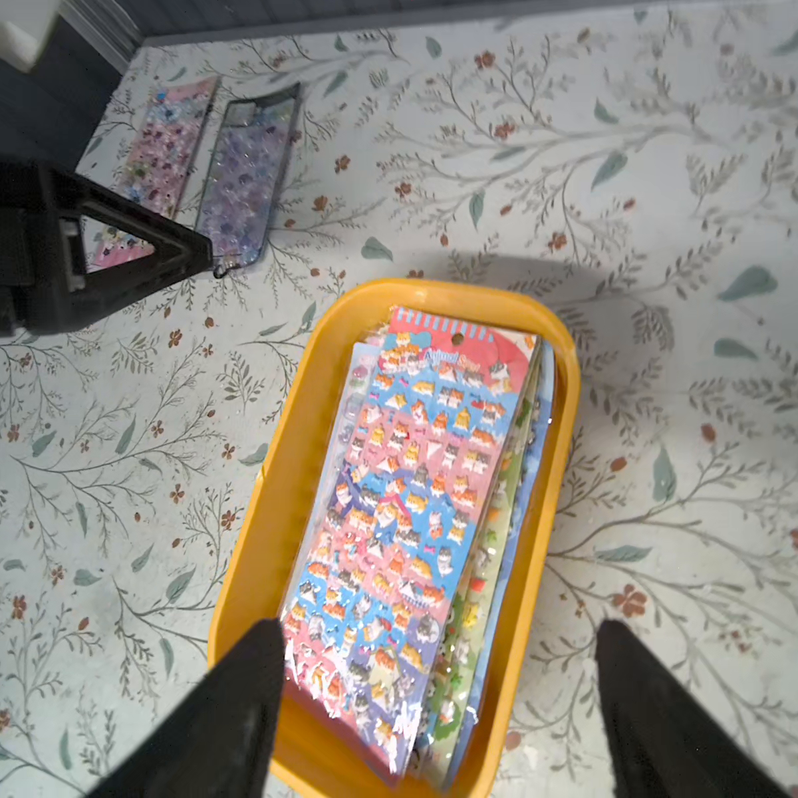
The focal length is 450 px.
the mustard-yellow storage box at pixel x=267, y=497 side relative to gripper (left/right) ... Left
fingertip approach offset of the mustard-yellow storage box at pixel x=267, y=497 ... 5.6 inches
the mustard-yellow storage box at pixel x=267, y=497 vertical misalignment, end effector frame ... Down: 3.1 inches
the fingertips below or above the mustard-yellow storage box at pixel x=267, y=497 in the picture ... Below
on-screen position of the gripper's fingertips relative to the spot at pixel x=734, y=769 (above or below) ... Above
